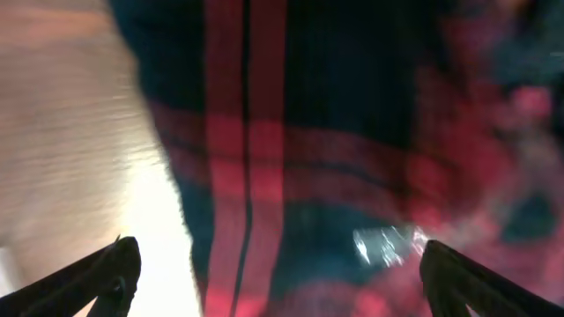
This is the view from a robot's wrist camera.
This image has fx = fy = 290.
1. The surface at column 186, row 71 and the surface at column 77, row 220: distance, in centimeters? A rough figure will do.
10 centimeters
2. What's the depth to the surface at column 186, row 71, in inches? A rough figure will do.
5 inches
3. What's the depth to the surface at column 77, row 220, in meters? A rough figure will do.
0.15 meters
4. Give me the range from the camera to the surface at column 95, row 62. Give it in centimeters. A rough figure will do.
13 centimeters
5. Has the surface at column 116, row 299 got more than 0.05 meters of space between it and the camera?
Yes
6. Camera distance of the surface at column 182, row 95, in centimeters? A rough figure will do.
14 centimeters
